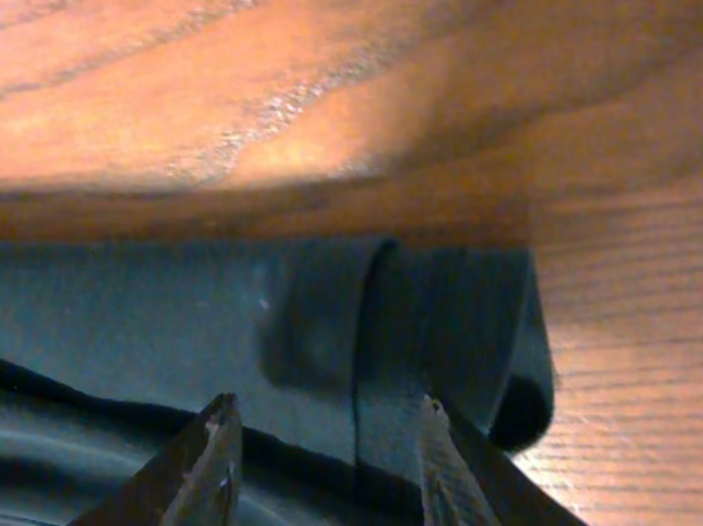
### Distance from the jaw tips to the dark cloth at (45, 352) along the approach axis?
4.8 cm

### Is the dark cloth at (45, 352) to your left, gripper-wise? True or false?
true

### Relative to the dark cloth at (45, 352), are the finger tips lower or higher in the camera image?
lower

